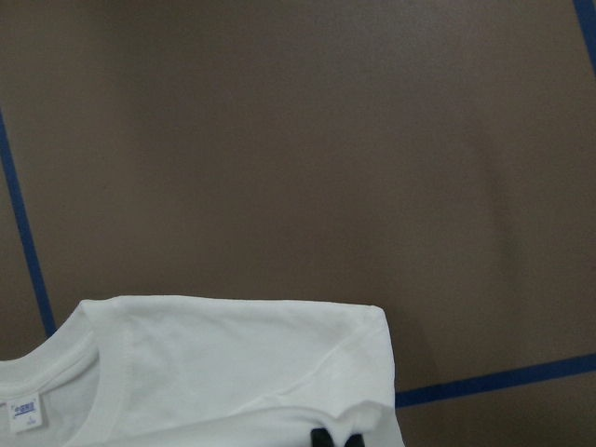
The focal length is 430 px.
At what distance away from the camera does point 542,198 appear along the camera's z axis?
0.25 metres

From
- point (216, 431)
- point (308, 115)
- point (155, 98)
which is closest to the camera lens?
point (216, 431)

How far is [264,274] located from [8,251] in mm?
198

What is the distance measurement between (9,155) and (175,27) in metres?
0.16

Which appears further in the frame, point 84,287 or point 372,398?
point 84,287

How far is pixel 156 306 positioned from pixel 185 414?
76mm

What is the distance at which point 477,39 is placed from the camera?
0.26 metres

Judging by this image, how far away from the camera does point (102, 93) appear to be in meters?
0.31

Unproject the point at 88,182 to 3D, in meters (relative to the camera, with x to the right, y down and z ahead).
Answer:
(-0.150, -0.028, 0.308)

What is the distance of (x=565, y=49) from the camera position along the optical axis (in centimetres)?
24.8

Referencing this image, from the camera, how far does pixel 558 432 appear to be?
250mm

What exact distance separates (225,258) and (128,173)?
0.09 m

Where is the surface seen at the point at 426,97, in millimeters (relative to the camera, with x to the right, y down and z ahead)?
(78, -77, 264)

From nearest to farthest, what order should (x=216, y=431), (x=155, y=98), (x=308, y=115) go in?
(x=216, y=431), (x=308, y=115), (x=155, y=98)

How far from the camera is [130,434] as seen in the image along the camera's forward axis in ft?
0.99

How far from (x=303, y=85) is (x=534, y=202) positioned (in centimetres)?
15.8

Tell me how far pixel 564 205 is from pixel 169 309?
25.7 cm

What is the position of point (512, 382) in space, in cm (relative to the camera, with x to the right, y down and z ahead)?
(12.7, 9.5, 25.5)

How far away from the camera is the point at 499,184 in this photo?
25.6cm

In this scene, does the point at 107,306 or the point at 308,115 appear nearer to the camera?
the point at 308,115

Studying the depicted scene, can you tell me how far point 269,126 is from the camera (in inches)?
11.17

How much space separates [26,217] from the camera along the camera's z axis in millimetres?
319

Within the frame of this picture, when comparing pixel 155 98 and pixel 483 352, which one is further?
pixel 155 98
